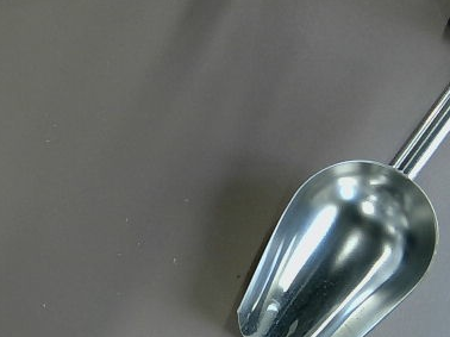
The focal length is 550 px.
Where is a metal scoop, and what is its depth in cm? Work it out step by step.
Position in the image: (351, 247)
Opposite edges: (333, 166), (431, 258)
Apparent size = sqrt((431 - 333)^2 + (258 - 166)^2) = 134 px
Physical size ≈ 8.5 cm
Depth = focal length * physical size / apparent size = 550 * 8.5 / 134 = 34.9 cm
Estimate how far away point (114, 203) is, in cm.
38.3
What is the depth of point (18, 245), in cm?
37.6
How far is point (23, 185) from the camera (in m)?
0.38
